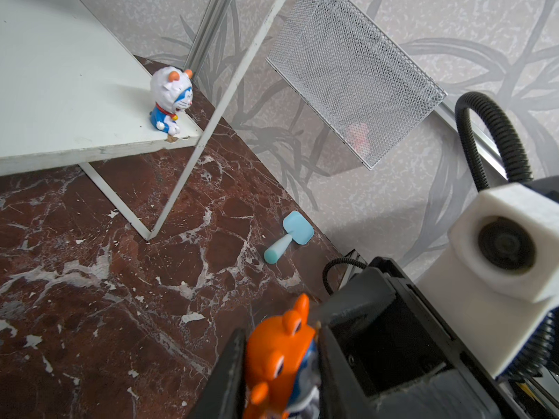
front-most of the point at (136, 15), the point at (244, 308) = the point at (244, 308)
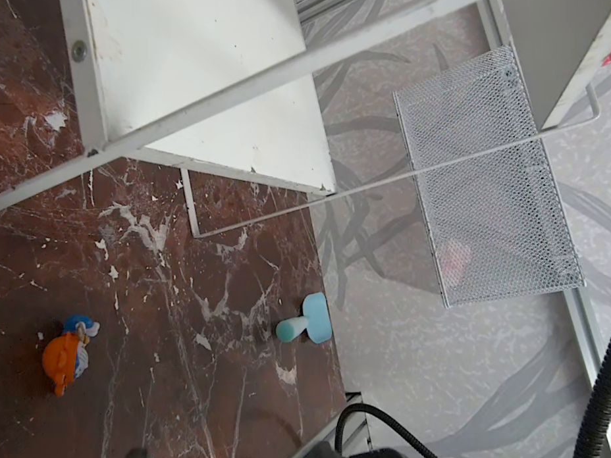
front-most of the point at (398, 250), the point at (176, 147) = the point at (176, 147)
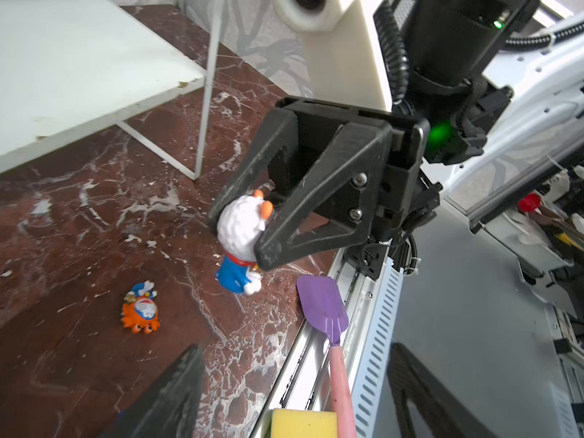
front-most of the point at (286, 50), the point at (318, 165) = the point at (318, 165)
